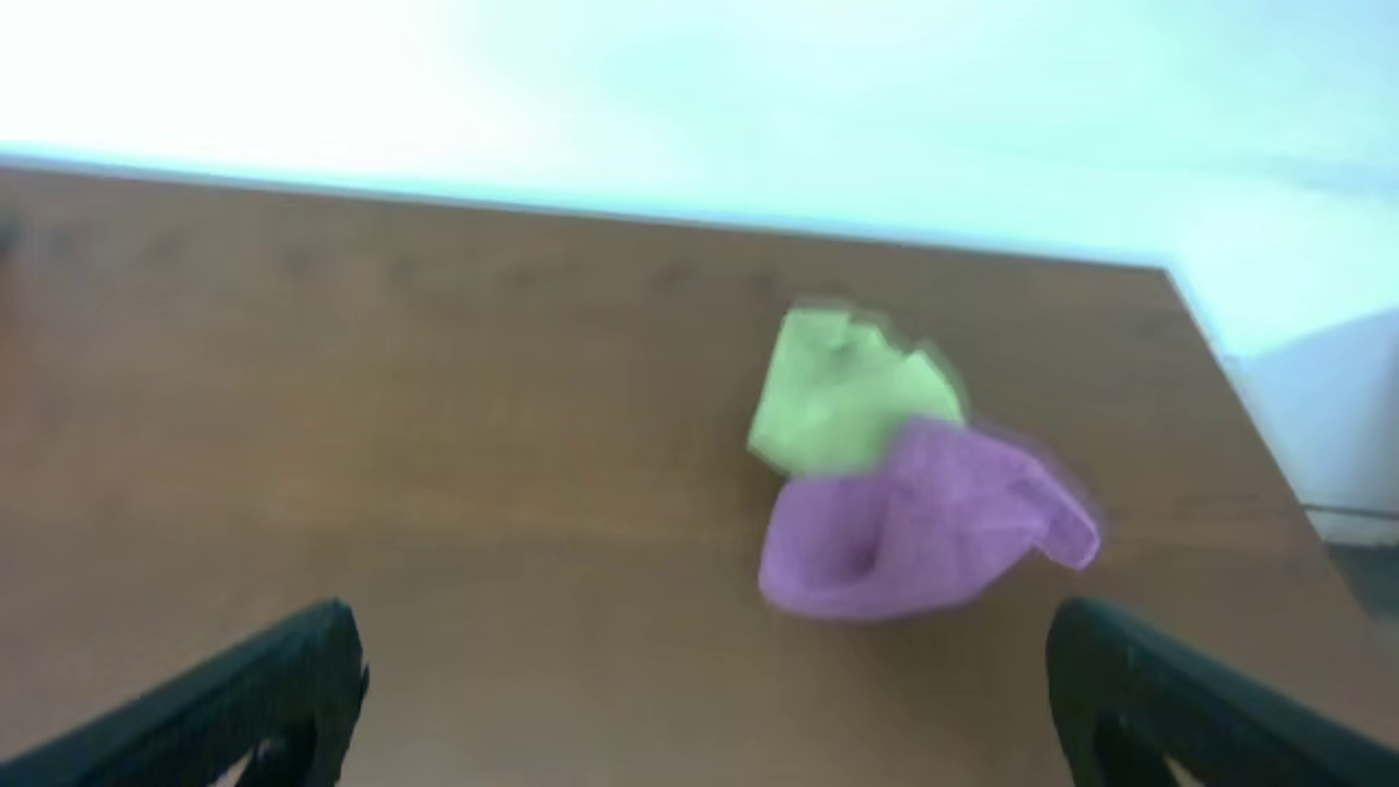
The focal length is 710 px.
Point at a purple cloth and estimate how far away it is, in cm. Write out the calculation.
Pixel: (897, 536)
Edges: (762, 561), (1052, 477)
Apparent size = √((1052 − 762)² + (561 − 477)²) = 302 px
Physical size ≈ 21.1 cm
Distance = focal length × physical size / apparent size = 710 × 21.1 / 302 = 49.6 cm
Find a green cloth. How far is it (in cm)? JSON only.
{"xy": [847, 385], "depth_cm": 57.2}
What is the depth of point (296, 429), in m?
0.529
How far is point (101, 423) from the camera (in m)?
0.513
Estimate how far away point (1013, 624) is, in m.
0.503
